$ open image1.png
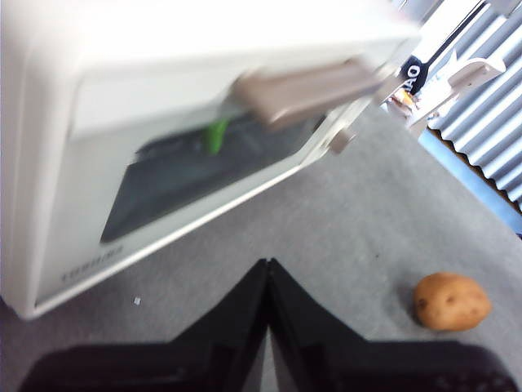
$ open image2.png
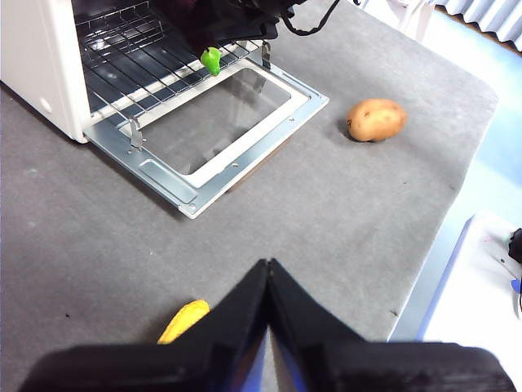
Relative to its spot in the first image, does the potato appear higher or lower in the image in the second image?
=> higher
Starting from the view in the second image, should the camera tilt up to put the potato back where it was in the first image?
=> yes
